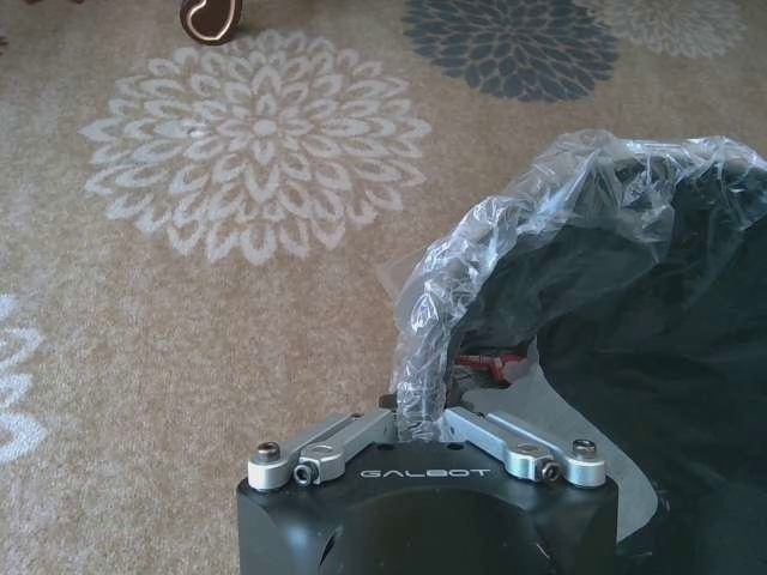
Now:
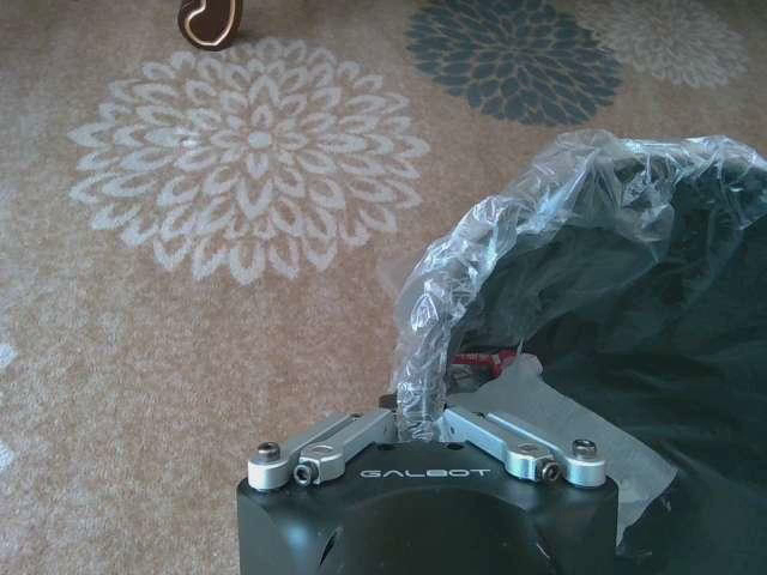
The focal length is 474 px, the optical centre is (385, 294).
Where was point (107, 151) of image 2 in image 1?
[118, 145]
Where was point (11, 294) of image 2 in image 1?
[35, 282]
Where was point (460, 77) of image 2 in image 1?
[458, 59]
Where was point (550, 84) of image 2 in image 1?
[548, 61]
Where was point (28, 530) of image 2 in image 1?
[63, 500]
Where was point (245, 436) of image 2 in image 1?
[264, 407]
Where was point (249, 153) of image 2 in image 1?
[256, 141]
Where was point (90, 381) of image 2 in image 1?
[114, 361]
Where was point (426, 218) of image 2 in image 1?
[430, 195]
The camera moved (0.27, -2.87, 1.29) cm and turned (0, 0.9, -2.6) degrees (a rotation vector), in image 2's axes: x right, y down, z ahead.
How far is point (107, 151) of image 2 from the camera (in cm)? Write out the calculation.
Same point in image 1: (118, 145)
Lens distortion: small
Without the rotation = (118, 145) rotated by (0, -0.9, 2.6) degrees = (115, 131)
Shift in y = 131 - 151 = -20 px
Pixels from centre = 131 - 294 = -163 px
Depth = (focal length × move down - pixels from centre × move ahead) / shift = (474 × (-2.87) - (-163) × 1.29) / (-20) = (-1360.38 - (-210.27)) / (-20) = -1150.11 / (-20) = 57.5 cm
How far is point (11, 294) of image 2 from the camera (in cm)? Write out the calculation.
Same point in image 1: (35, 282)
Lens distortion: small
Without the rotation = (35, 282) rotated by (0, -0.9, 2.6) degrees = (24, 266)
Shift in y = 266 - 294 = -28 px
Pixels from centre = 266 - 294 = -28 px
Depth = (focal length × move down - pixels from centre × move ahead) / shift = (474 × (-2.87) - (-28) × 1.29) / (-28) = (-1360.38 - (-36.12)) / (-28) = -1324.26 / (-28) = 47.3 cm
